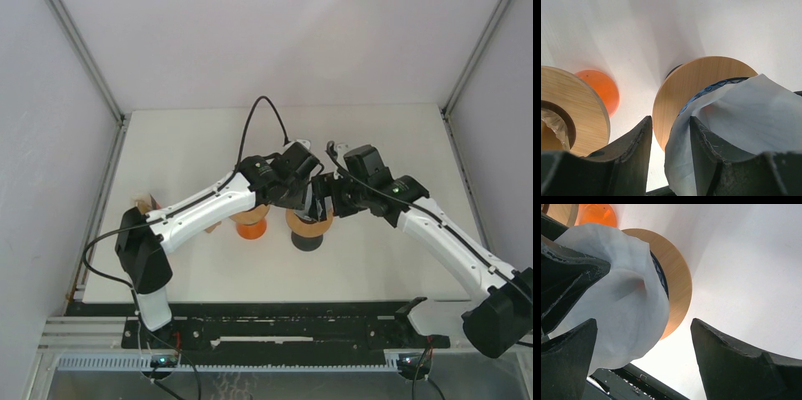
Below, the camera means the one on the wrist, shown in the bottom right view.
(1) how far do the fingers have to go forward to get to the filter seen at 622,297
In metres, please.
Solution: 0.033 m
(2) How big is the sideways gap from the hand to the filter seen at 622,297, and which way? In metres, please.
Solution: left: 0.022 m
